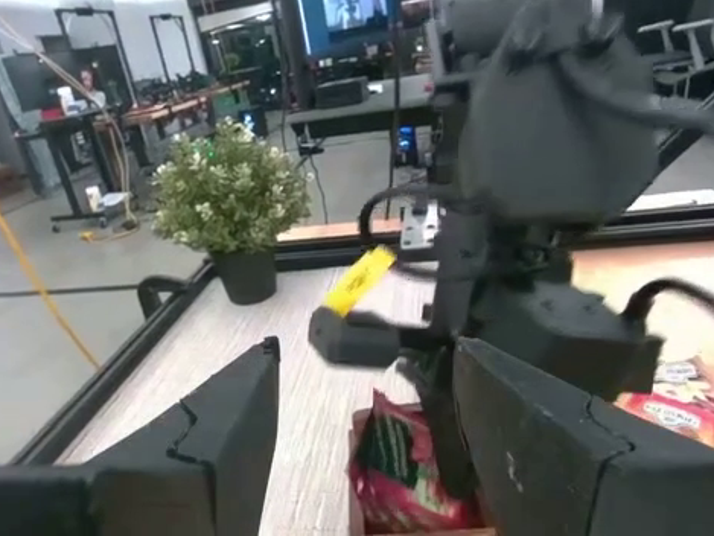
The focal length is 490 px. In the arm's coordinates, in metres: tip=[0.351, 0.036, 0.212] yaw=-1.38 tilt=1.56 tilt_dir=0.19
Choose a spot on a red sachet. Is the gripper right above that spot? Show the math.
Red sachet: at (396, 451)
Going straight down, the gripper lands: below the picture
Gap right in the picture ≈ 0.011 m
Gap up in the picture ≈ 0.120 m
Picture right, in the arm's axes = (cos(yaw), sin(yaw)) = (cos(-1.38), sin(-1.38)) = (0.190, -0.982)
Picture up, in the arm's axes = (-sin(yaw), cos(yaw)) = (0.982, 0.190)
Move = gap right × picture right + gap up × picture up = 0.011 × (0.190, -0.982) + 0.120 × (0.982, 0.190) = (0.120, 0.012) m
Goal = tip + move = (0.351, 0.036) + (0.120, 0.012) = (0.471, 0.048) m
Length of the move = √(0.120² + 0.012²) = 0.121 m
Lined up (within 0.02 m)? 0.121 ≥ 0.02, so no
